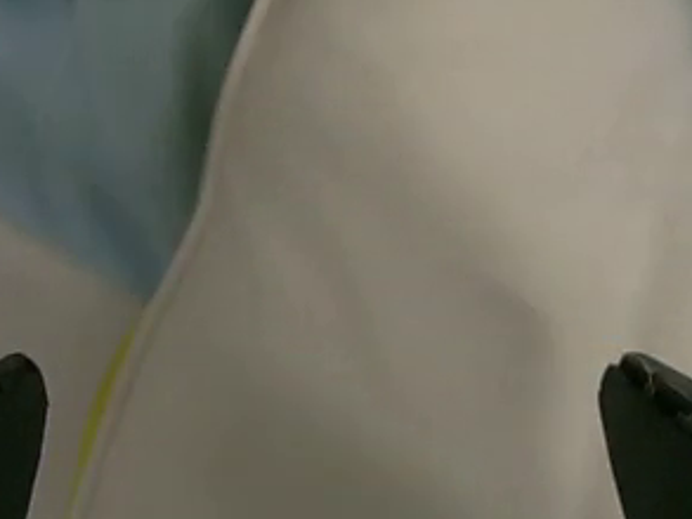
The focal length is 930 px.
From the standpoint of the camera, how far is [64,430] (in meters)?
0.265

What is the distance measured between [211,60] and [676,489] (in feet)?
0.605

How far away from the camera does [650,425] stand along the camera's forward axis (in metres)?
0.129

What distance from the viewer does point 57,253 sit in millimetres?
264

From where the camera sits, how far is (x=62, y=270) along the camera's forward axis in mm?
265

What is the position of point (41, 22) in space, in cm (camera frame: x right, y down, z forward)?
(-8.7, -6.8, 26.2)

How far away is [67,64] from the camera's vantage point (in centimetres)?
26.1

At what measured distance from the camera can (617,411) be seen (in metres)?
0.144

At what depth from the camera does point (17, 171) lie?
0.861 feet

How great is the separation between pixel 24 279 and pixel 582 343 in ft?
0.523

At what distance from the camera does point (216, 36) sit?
261 millimetres

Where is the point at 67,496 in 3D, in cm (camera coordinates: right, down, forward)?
(-7.9, 6.7, 26.4)

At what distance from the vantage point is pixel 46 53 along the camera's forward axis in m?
0.262

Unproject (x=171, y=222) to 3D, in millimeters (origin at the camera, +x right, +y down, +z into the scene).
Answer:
(-49, -10, 261)
